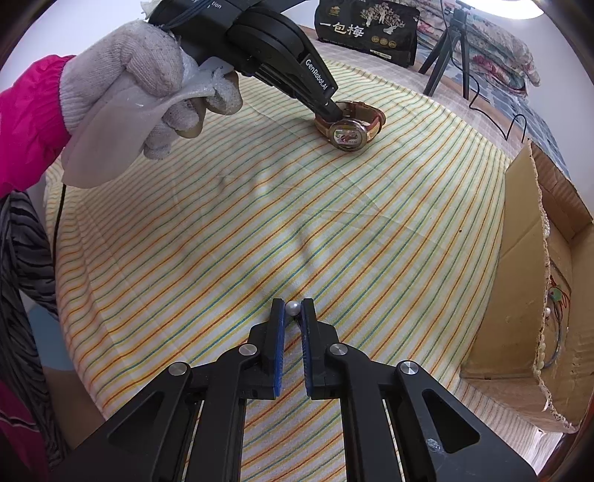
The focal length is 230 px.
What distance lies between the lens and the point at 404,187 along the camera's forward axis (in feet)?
0.517

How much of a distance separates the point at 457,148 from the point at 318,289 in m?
0.222

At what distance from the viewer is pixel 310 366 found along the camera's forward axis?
73mm

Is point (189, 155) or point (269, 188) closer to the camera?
point (269, 188)

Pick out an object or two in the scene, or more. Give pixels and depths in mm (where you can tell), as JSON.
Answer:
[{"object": "cardboard box", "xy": [519, 267]}, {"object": "striped cloth", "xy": [259, 208], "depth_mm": 150}, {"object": "single pearl", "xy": [292, 307], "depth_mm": 118}, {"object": "pearl strand", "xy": [547, 227]}]

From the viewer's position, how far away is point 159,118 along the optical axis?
0.322 feet

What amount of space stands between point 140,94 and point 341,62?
0.333 metres

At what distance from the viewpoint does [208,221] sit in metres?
0.148

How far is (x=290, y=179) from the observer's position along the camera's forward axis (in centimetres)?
16.1

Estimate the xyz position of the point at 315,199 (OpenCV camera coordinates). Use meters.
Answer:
(0.016, -0.032, 0.153)

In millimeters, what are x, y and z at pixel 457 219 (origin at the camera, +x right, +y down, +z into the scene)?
(130, -21, 144)

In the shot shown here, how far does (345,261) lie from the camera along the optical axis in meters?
0.133

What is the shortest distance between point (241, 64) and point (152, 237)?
13.1 centimetres

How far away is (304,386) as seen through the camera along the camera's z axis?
0.339 ft

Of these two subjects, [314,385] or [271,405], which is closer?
[314,385]

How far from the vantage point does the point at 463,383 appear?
0.308 feet

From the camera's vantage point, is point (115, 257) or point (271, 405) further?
point (115, 257)

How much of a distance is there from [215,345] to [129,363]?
0.212ft
